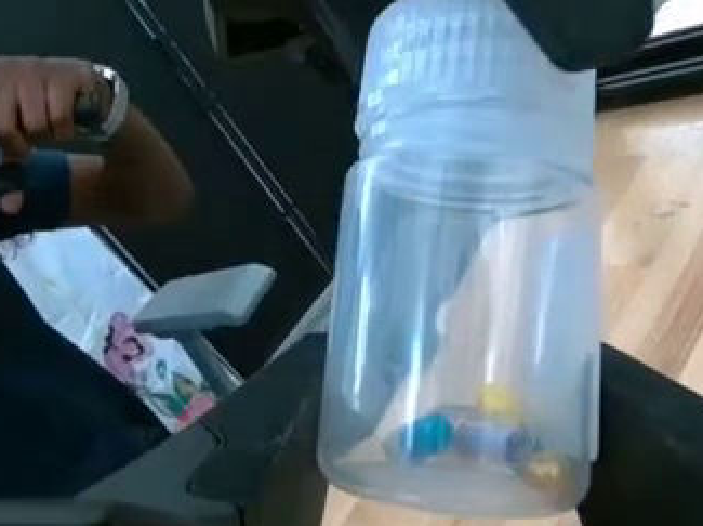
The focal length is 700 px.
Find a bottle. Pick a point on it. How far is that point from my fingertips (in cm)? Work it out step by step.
Where the fingertips would meet: pixel (437, 357), depth ≈ 10.9 cm
Bottle: pixel (461, 364), depth ≈ 8.0 cm
Ahead = object depth - fingertip depth = 8.0 - 10.9 = -2.9 cm
Right of the fingertips ≈ 0.0 cm
Down from the fingertips ≈ -0.4 cm
Distance = sqrt(ahead^2 + right^2 + down^2) = sqrt((-2.9)^2 + 0.0^2 + (-0.4)^2) = 2.9 cm
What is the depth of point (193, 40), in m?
2.10
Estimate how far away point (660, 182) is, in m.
0.45
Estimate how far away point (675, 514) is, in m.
0.07
